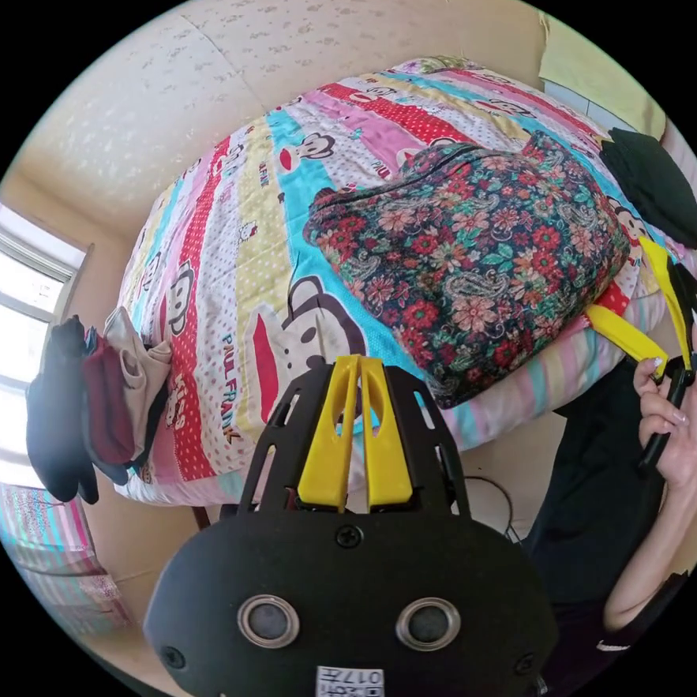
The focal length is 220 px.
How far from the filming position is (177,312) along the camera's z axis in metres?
0.464

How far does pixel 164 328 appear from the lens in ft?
1.567

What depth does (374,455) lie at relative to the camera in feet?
0.230

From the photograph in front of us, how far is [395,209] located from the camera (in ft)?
0.841

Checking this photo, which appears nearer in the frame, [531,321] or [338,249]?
[531,321]

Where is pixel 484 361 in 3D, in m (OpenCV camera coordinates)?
(0.130, 0.010, 0.189)

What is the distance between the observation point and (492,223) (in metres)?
0.207

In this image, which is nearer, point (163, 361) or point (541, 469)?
point (163, 361)

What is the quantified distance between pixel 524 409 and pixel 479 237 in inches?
8.35

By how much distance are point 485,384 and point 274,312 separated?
31.0 cm

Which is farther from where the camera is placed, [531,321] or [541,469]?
[541,469]

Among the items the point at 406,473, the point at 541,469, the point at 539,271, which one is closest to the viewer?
the point at 406,473

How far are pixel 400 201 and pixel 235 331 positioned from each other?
1.080 ft

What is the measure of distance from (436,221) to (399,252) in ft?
0.222

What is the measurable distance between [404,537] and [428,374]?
173mm

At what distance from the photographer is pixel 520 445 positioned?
0.642m

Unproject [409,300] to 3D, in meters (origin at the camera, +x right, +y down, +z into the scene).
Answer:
(0.061, -0.050, 0.218)

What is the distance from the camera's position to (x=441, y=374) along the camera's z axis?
0.643ft

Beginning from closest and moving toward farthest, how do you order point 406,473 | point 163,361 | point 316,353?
point 406,473, point 316,353, point 163,361

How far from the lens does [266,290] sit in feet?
1.202

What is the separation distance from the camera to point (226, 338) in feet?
1.196

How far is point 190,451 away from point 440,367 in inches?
17.77

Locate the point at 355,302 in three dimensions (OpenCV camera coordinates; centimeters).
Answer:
(0.8, -5.7, 27.6)
